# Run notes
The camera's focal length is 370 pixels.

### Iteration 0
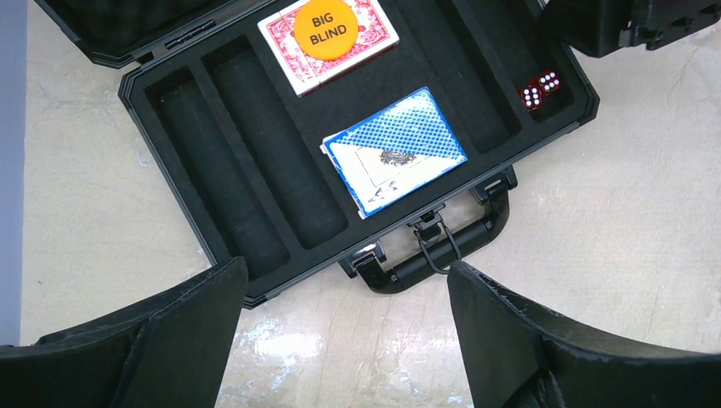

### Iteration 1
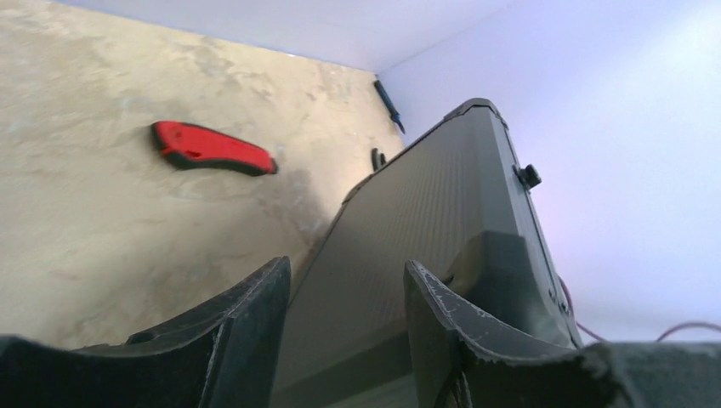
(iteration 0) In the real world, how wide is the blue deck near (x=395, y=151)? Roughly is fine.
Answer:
0.07 meters.
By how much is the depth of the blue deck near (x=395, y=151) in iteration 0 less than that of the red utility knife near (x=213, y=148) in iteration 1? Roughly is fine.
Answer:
0.05 meters.
